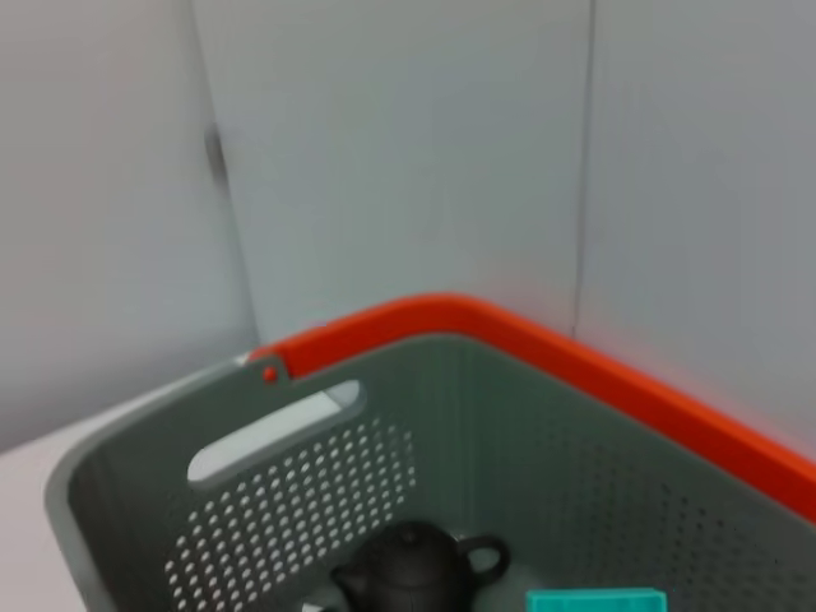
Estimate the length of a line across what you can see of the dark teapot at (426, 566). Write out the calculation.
Real size ≈ 11.4 cm
Endpoints: (337, 566), (508, 566)
Size in the image = 508 - 337 = 171 px
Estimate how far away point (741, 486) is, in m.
0.356
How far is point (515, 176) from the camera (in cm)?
42.3
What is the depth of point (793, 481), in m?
0.334
